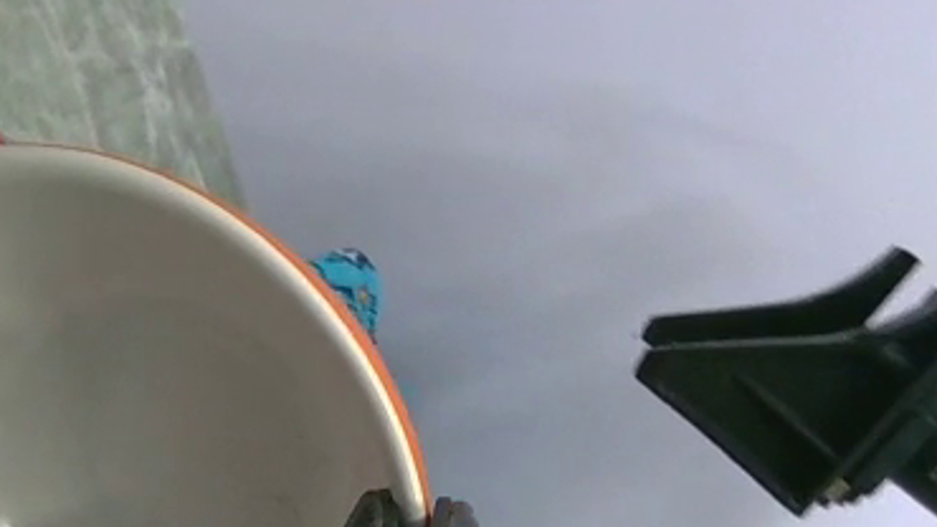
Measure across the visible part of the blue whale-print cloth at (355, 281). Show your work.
Physical size ~ 4.9 cm
Opposite edges: (330, 251), (379, 309)
Apparent size = sqrt((379 - 330)**2 + (309 - 251)**2) = 76 px
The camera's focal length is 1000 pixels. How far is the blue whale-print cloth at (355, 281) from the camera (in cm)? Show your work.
Distance = focal length * physical size / apparent size = 1000 * 4.9 / 76 = 64.5 cm
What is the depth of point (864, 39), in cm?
60.6
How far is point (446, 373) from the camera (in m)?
0.704
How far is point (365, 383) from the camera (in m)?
0.140
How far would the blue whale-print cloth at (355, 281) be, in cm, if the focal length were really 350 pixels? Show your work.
Distance = focal length * physical size / apparent size = 350 * 4.9 / 76 = 22.6 cm
